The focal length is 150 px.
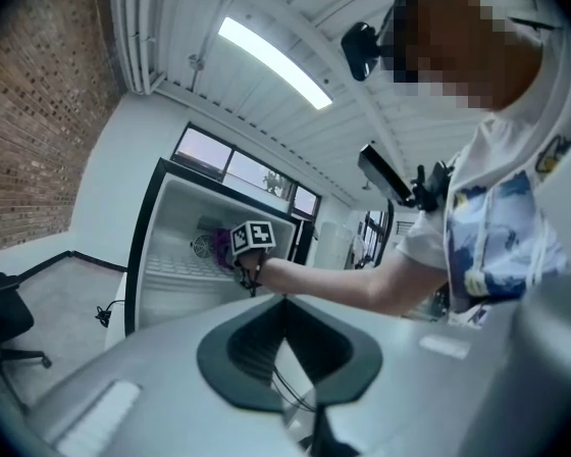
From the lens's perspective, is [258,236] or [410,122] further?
[410,122]

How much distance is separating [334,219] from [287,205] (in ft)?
4.378

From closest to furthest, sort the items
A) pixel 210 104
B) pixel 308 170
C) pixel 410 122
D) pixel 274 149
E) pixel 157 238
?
1. pixel 157 238
2. pixel 410 122
3. pixel 210 104
4. pixel 274 149
5. pixel 308 170

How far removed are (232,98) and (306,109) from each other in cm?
100.7

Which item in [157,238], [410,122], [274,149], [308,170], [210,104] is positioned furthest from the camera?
[308,170]

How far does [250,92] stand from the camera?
4.888ft

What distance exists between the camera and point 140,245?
193mm

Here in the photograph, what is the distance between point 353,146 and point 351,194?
6.384ft

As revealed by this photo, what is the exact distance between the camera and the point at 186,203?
383mm

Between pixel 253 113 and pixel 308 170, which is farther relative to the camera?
pixel 308 170

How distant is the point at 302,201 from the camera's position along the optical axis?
3519 millimetres

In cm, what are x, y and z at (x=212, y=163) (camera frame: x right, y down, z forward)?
(-118.4, -105.6, 224.8)

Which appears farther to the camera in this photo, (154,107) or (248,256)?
(154,107)

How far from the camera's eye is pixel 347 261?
3.711 m

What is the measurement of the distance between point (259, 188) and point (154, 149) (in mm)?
1845

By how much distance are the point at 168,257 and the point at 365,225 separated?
488.0cm

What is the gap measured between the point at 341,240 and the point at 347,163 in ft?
5.446

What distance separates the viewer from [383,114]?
4.259 feet

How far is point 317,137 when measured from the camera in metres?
2.092

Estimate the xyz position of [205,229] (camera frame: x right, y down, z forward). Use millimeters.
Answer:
(-242, 3, 434)

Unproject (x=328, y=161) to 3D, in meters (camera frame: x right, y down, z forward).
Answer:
(0.811, -1.237, 2.678)

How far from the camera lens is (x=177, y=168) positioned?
0.214 metres

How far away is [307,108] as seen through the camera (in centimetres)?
159.7
